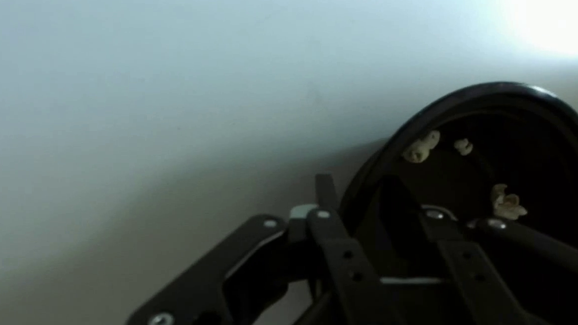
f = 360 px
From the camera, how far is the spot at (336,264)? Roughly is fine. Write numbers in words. nine centimetres
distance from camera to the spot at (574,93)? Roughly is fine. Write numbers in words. twenty-five centimetres
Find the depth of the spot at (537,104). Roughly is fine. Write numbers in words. sixteen centimetres
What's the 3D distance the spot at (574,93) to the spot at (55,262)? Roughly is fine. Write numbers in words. thirty-three centimetres
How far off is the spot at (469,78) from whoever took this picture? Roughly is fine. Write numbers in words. twenty-two centimetres
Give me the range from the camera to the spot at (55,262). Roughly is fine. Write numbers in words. sixteen centimetres
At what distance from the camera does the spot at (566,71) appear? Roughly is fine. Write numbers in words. twenty-five centimetres
